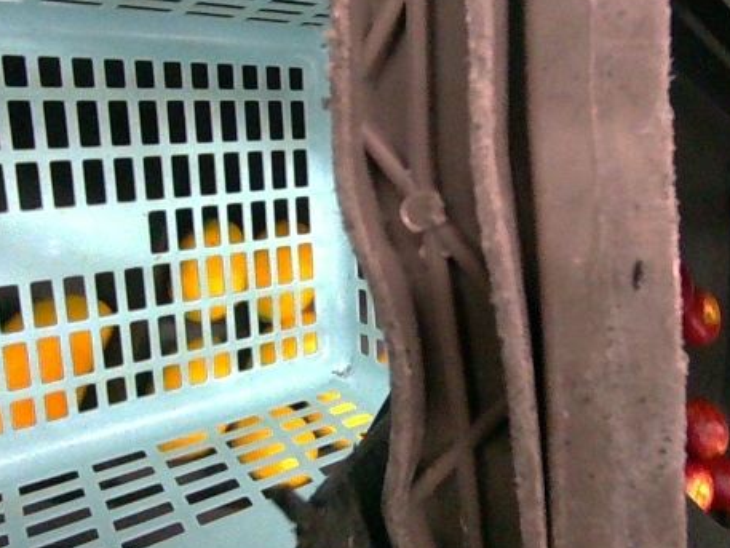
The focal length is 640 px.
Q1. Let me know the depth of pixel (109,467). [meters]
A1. Somewhere near 0.321 meters.

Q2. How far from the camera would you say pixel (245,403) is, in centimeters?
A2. Depth: 36.4 centimeters.

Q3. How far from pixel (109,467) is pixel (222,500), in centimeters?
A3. My estimate is 6.8 centimeters.

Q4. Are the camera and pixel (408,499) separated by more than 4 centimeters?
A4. yes

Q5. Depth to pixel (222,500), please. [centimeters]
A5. The depth is 29.1 centimeters.

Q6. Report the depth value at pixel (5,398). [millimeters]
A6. I'd say 302 millimeters.

